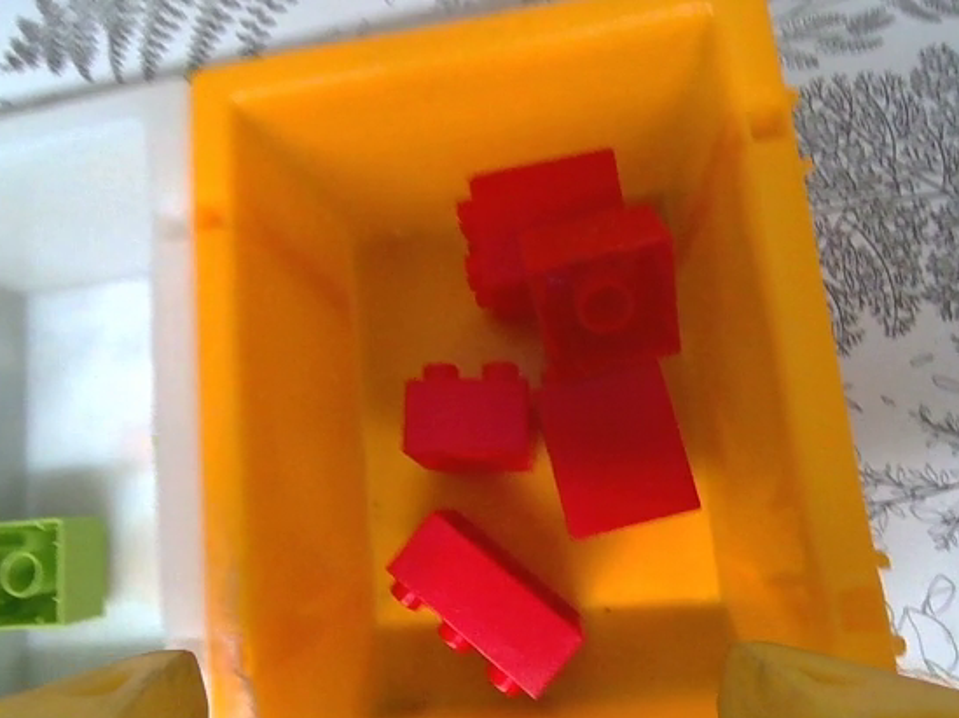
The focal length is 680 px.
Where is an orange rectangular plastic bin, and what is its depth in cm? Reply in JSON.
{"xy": [338, 152], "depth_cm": 16.4}
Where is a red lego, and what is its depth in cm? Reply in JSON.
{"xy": [496, 612], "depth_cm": 16.5}
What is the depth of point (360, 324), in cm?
21.2
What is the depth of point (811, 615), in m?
0.122
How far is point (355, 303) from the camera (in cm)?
21.2
